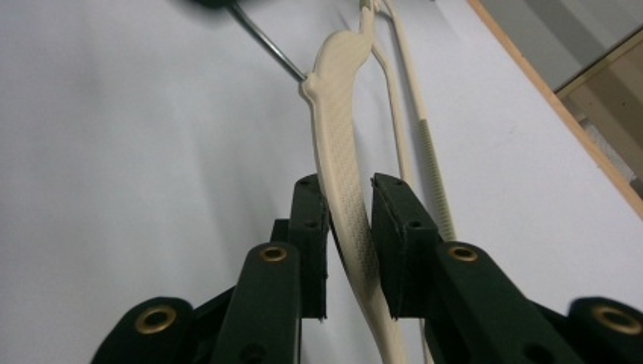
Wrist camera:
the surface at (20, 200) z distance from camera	0.11 m
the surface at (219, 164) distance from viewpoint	0.15 m
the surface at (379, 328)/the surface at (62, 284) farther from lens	the surface at (62, 284)
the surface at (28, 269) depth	0.10 m
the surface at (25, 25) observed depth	0.15 m
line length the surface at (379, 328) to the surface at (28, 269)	0.11 m
